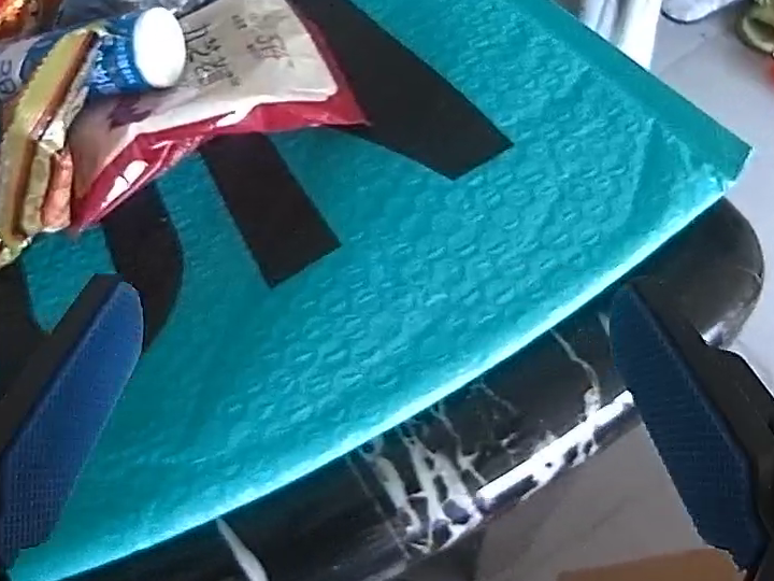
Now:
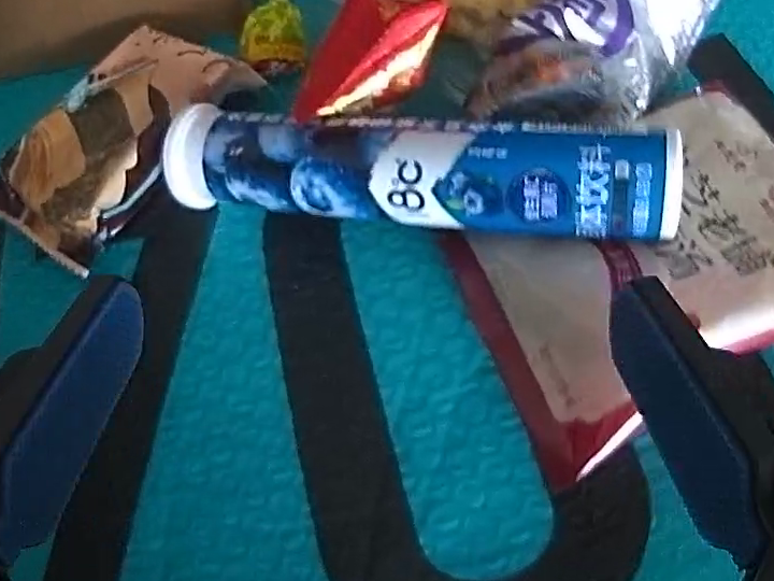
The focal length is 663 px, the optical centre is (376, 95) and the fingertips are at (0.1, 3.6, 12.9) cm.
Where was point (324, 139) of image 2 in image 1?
out of view
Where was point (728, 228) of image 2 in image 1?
[215, 66]
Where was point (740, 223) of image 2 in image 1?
[225, 61]
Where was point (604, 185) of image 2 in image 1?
[102, 47]
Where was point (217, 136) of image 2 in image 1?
out of view
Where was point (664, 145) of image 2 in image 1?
[141, 17]
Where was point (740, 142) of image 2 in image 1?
[254, 13]
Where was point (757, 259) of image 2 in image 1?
[219, 80]
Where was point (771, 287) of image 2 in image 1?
[218, 95]
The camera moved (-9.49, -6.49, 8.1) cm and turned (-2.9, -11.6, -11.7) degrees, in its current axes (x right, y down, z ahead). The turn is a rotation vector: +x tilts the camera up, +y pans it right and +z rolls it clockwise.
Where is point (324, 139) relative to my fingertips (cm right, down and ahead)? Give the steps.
Match in image 1: out of view, so can't triangulate
Estimated depth ≈ 17.8 cm
Right of the camera = (x - centre x) * depth / focal length = (324 - 376) * 17.8 / 663 = -1.4 cm
Down from the camera = (y - centre y) * depth / focal length = (139 - 95) * 17.8 / 663 = 1.2 cm
Offset = (right, down, depth) - fingertips = (-1.4, 1.2, 17.8) - (0.1, 3.6, 12.9) = (-1.5, -2.4, 4.9) cm
Between the fingers? no
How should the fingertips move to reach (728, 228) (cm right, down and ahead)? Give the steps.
Match in image 1: (215, 66)
Lens distortion: too large to triangulate
Estimated depth ≈ 15.4 cm
Right of the camera ≈ 9.2 cm
Down from the camera ≈ 3.5 cm
Offset = (right, down, depth) - fingertips = (9.2, 3.5, 15.4) - (0.1, 3.6, 12.9) = (9.1, -0.1, 2.5) cm
Between the fingers? no
